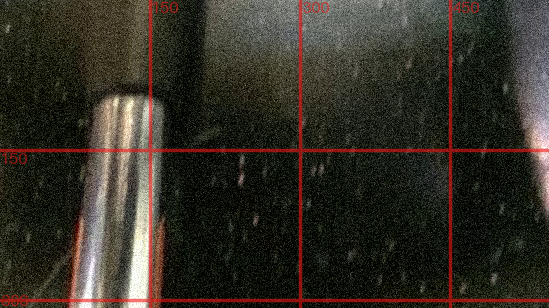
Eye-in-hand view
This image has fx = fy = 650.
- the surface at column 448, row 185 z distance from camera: 3.9 in
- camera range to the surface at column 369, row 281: 3.7 in
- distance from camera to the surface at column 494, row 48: 4.2 in
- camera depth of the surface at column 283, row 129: 4.0 in
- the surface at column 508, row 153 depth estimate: 4.0 in
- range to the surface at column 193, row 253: 3.8 in
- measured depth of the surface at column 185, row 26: 4.2 in
